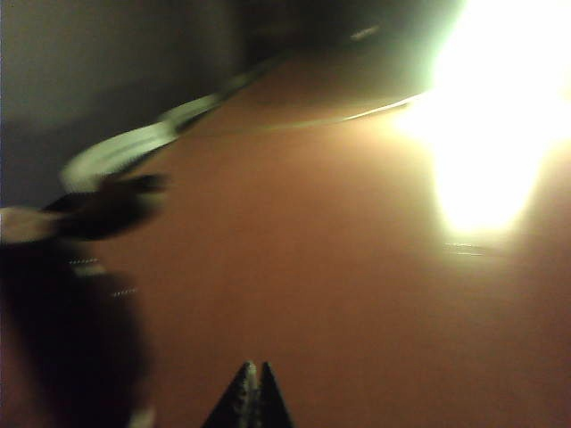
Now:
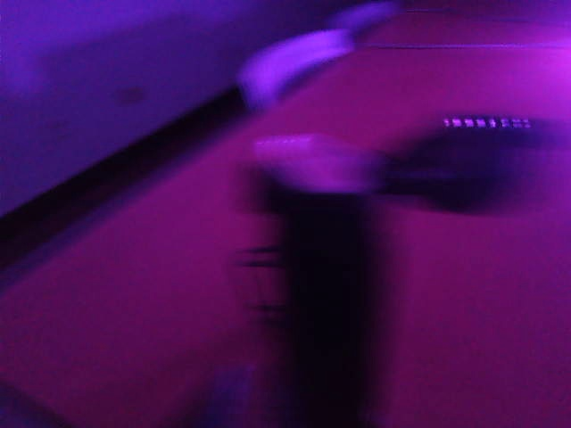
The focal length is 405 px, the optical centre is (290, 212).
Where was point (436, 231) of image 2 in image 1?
[239, 273]
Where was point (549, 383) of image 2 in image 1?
[304, 368]
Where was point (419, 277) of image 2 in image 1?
[219, 313]
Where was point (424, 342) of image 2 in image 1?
[213, 363]
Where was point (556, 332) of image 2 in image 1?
[315, 329]
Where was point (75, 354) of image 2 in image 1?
out of view
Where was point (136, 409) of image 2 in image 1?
out of view
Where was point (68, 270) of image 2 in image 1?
out of view
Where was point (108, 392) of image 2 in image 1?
out of view
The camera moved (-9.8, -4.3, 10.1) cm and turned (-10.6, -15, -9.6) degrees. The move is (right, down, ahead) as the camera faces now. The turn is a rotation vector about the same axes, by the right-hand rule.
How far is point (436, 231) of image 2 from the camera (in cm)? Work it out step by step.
Match in image 1: (239, 273)
Lens distortion: small
Without the rotation = (239, 273) rotated by (10.6, 15, 9.6) degrees = (342, 197)
Parallax in x = 342 − 436 = -94 px
Pixels from centre = 342 − 290 = 52 px
Depth = (focal length × move right − pixels from centre × move ahead) ÷ parallax = (405 × (-9.8) − 52 × 10.1) ÷ (-94) = (-3969 − 525.2) ÷ (-94) = -4494.2 ÷ (-94) = 47.8 cm
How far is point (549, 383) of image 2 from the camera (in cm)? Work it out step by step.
Match in image 1: (304, 368)
Lens distortion: small
Without the rotation = (304, 368) rotated by (10.6, 15, 9.6) degrees = (390, 300)
Parallax in x = 390 − 549 = -159 px
Pixels from centre = 390 − 290 = 100 px
Depth = (focal length × move right − pixels from centre × move ahead) ÷ parallax = (405 × (-9.8) − 100 × 10.1) ÷ (-159) = (-3969 − 1010) ÷ (-159) = -4979 ÷ (-159) = 31.3 cm
